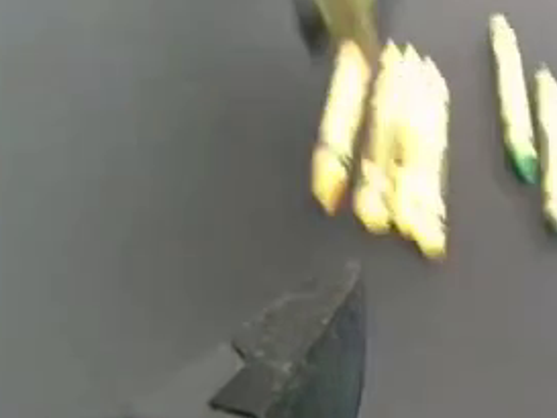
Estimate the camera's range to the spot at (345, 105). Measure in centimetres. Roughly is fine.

27

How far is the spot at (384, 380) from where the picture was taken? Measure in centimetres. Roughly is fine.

21

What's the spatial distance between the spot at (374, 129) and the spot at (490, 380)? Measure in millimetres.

108

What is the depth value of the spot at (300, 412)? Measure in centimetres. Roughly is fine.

7

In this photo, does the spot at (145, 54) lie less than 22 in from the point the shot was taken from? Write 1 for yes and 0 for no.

1

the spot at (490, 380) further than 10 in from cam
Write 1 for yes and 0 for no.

0

